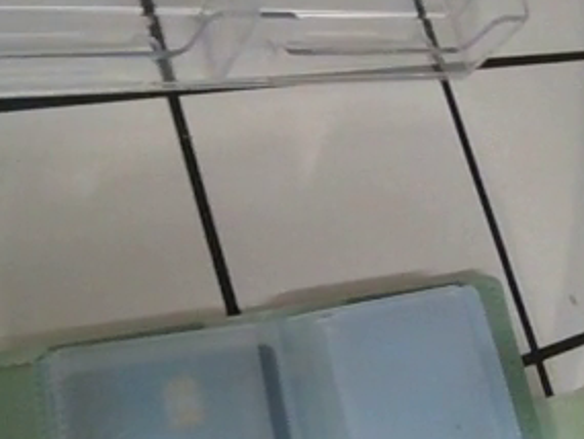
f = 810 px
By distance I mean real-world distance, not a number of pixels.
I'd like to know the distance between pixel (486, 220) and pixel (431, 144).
3.1 cm

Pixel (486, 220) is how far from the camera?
26.4 cm

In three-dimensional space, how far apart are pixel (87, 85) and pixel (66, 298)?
5.6 cm

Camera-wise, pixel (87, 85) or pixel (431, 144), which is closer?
pixel (87, 85)

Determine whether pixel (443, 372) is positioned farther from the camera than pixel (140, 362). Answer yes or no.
yes

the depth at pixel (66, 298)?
19.1 cm

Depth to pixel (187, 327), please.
20.1 cm

